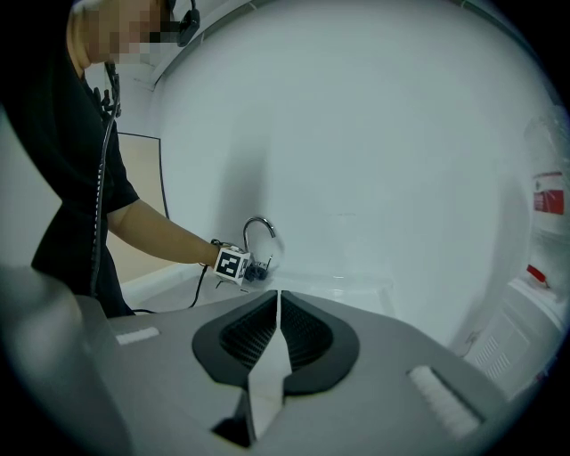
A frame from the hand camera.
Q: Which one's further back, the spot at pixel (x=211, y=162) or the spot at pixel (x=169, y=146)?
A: The spot at pixel (x=169, y=146)
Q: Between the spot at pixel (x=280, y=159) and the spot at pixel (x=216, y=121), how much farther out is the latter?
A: 98 mm
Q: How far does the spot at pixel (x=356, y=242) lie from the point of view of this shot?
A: 406 mm
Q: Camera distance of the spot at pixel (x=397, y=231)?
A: 347 mm
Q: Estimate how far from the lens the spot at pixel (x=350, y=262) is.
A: 422 mm
